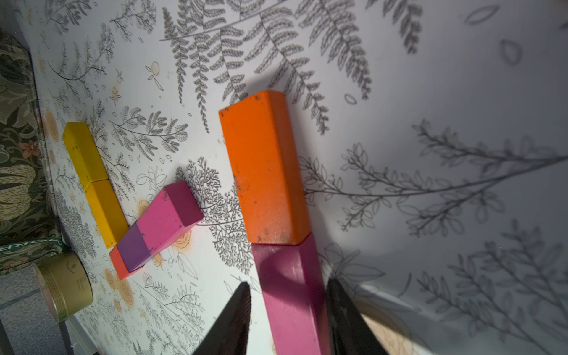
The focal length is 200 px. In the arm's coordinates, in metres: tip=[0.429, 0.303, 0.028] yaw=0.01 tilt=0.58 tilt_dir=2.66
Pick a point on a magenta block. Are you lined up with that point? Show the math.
Magenta block: pixel (291, 301)
Spot straight below the gripper: (287, 292)
Gap right in the image ≈ 0.005 m
Gap up in the image ≈ 0.002 m
Image right, in the arm's axes = (cos(yaw), sin(yaw)) = (cos(0.01), sin(0.01)) = (1.000, 0.010)
Image up, in the arm's axes = (-sin(yaw), cos(yaw)) = (-0.010, 1.000)
Move = gap right × image right + gap up × image up = 0.005 × (1.000, 0.010) + 0.002 × (-0.010, 1.000) = (0.005, 0.002) m
Target = tip + move = (0.429, 0.303) + (0.005, 0.002) = (0.434, 0.305) m
Distance to move = √(0.005² + 0.002²) = 0.005 m
Lined up (within 0.02 m)? 0.005 < 0.02, so yes
